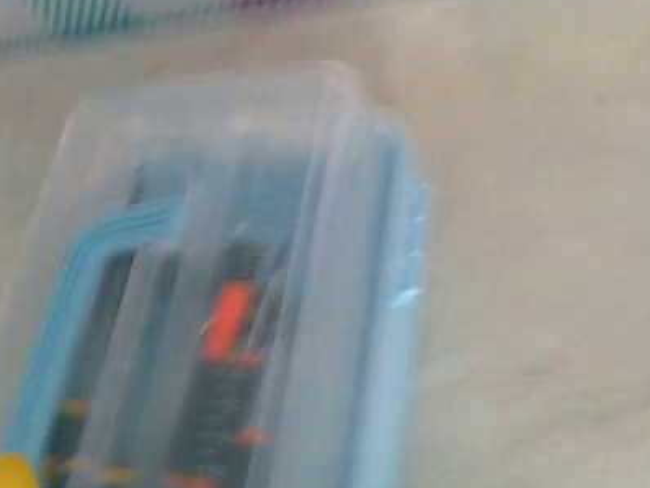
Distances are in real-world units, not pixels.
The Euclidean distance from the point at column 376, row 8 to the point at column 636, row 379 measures 11 in.
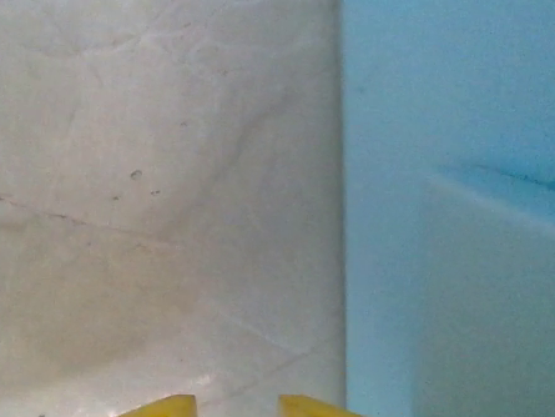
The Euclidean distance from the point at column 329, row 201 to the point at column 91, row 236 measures 2 in.
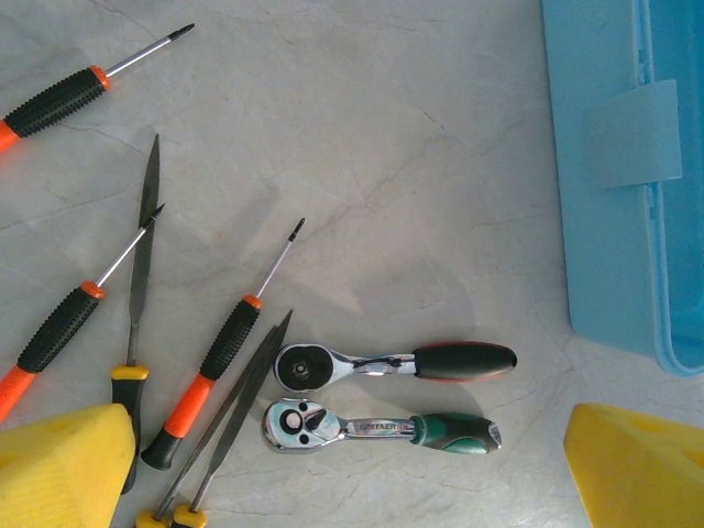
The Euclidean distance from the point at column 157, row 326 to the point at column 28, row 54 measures 5 in.
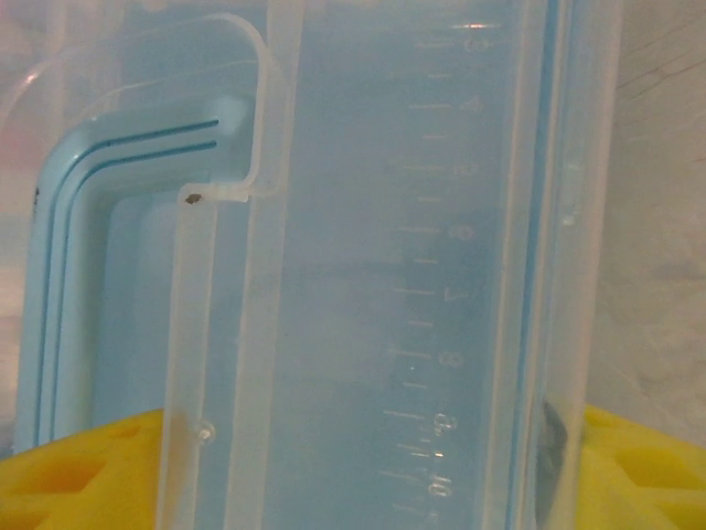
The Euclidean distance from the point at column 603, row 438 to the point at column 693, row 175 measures 3 in.
